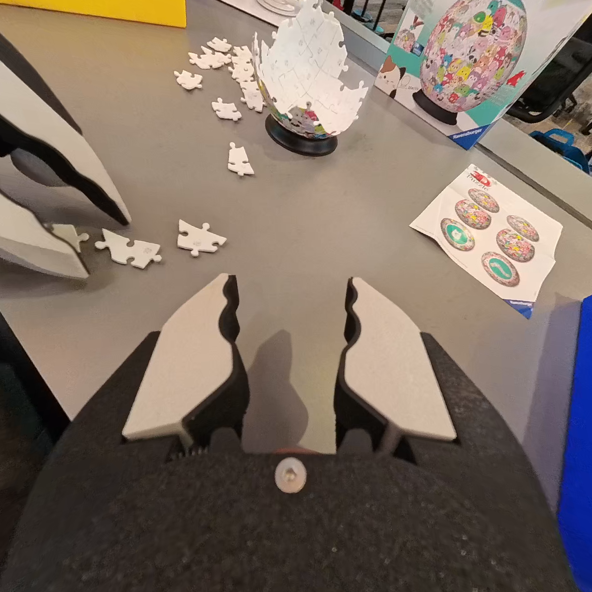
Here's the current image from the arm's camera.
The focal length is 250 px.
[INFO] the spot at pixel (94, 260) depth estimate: 179 mm
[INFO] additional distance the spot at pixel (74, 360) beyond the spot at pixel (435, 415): 83 mm
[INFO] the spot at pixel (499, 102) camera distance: 346 mm
